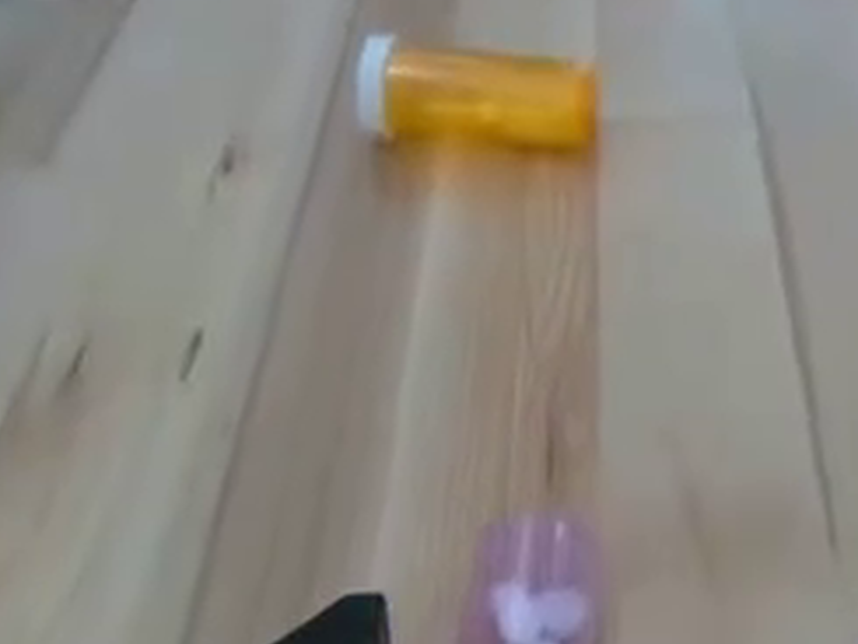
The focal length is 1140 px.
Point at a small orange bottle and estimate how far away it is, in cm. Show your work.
Pixel: (467, 96)
Edge pixels: (354, 85), (591, 101)
Apparent size = √((591 - 354)² + (101 - 85)²) = 238 px
True size ≈ 6.4 cm
Depth = focal length × true size / apparent size = 1140 × 6.4 / 238 = 30.7 cm
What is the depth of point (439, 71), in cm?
30.4
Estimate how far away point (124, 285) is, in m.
0.280
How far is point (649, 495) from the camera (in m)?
0.226
